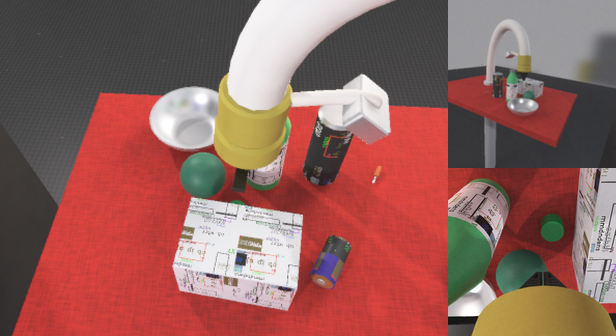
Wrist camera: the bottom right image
depth from camera for the spot at pixel <584, 244>
A: 2 inches
B: 7 inches
C: 13 inches
D: 4 inches
B
The spot at pixel <601, 259> to the spot at pixel <608, 201>, how far?
A: 2 inches
B: 1 inch
A
Next, the distance between the spot at pixel <567, 220> and the cylinder near <552, 228>. [inches]
1 inch.
What's the camera's distance to the spot at pixel <567, 220>?
A: 9 inches
B: 24 inches
C: 6 inches
D: 15 inches
A
